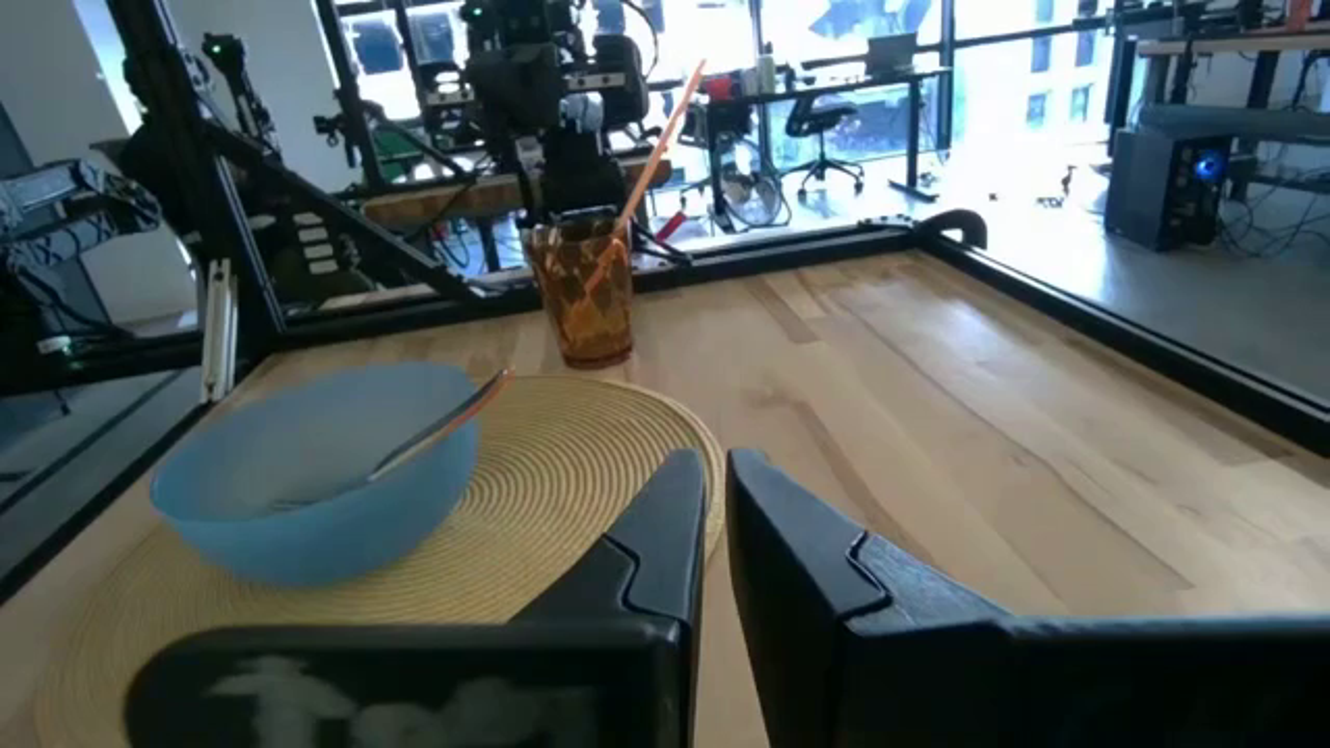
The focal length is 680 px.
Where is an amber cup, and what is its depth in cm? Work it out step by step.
Pixel: (574, 252)
Edge pixels: (574, 225), (590, 368)
Apparent size = sqrt((590 - 574)^2 + (368 - 225)^2) = 144 px
Actual size: about 11.9 cm
Depth = focal length * actual size / apparent size = 680 * 11.9 / 144 = 56.2 cm
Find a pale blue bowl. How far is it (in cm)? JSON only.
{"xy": [298, 445], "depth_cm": 42.7}
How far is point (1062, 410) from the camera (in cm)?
42.2
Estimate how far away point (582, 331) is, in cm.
55.8
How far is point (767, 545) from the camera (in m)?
0.086
